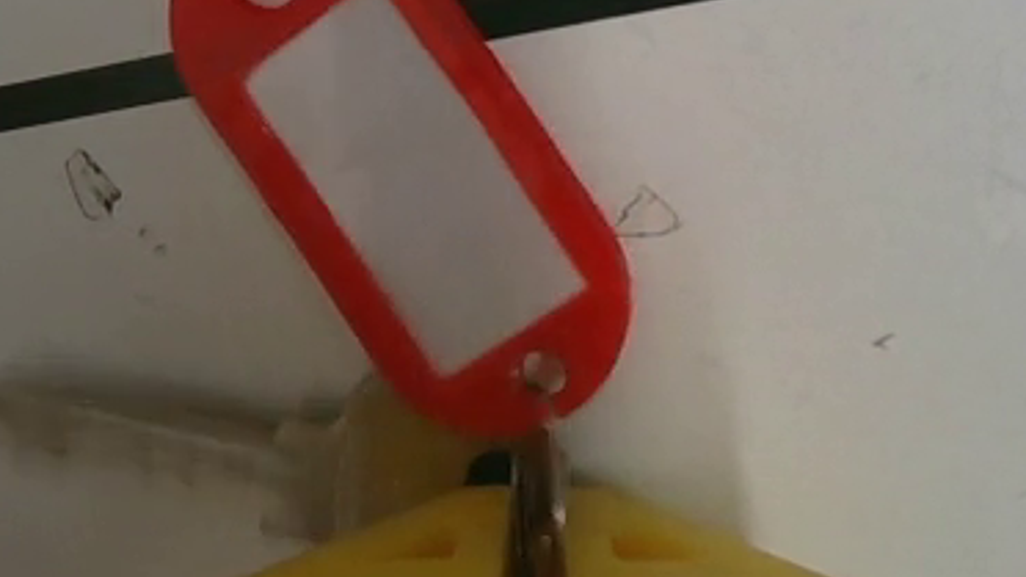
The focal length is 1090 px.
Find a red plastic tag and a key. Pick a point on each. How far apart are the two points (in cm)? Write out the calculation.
Red plastic tag: pixel (467, 260), depth ≈ 9.1 cm
Key: pixel (340, 467), depth ≈ 9.8 cm
Gap in the image plane ≈ 2.3 cm
Depth gap = 9.8 - 9.1 = 0.7 cm
Total distance = √(gap in the image plane² + depth gap²) = √(2.3² + 0.7²) = 2.4 cm
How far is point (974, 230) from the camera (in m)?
0.09
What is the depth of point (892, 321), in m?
0.09
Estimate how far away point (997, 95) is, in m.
0.08
